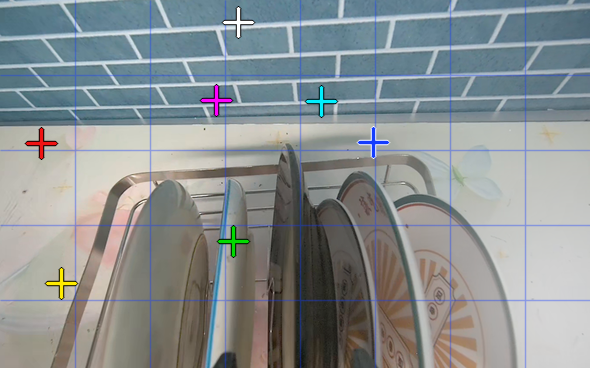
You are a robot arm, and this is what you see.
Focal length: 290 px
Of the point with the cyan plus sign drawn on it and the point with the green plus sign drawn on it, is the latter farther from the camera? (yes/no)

no

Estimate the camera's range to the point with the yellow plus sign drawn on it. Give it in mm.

355 mm

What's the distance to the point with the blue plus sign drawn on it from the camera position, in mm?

434 mm

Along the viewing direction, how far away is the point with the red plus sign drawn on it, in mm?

488 mm

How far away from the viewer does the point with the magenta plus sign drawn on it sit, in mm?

484 mm

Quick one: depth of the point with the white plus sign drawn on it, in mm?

378 mm

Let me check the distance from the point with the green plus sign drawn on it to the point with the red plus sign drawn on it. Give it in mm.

530 mm

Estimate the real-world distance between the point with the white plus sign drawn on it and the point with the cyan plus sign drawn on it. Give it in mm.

165 mm

